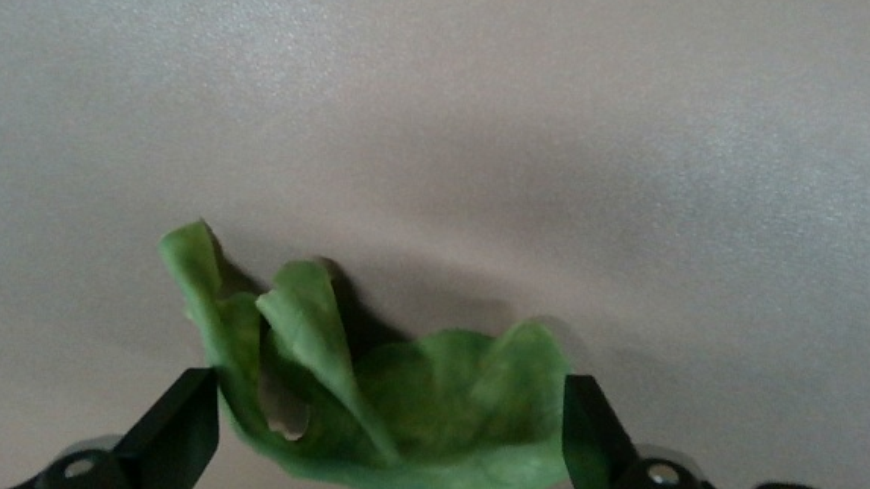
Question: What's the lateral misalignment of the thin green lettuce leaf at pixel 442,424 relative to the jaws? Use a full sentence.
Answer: Compared with the fingertips, the thin green lettuce leaf at pixel 442,424 sits off to the side by 14 millimetres right.

